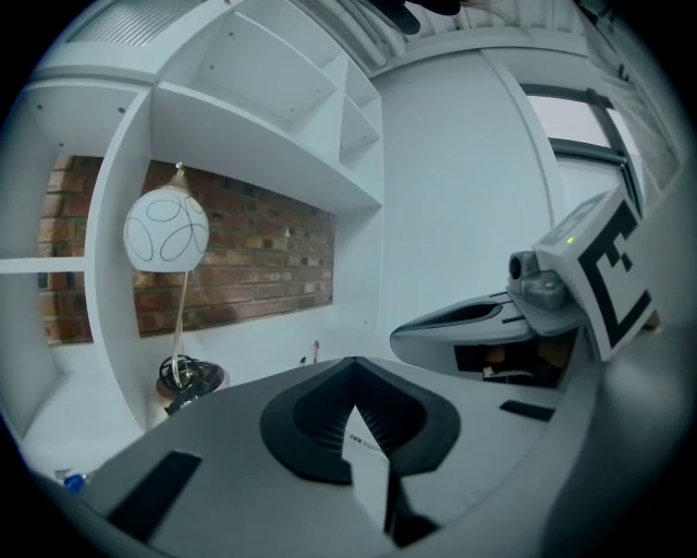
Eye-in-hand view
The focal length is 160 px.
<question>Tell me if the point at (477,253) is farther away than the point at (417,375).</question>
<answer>Yes.</answer>
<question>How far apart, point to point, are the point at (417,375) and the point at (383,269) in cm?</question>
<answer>Roughly 56.3 centimetres in a straight line.</answer>
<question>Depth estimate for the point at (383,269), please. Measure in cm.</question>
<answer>About 62.6 centimetres.</answer>
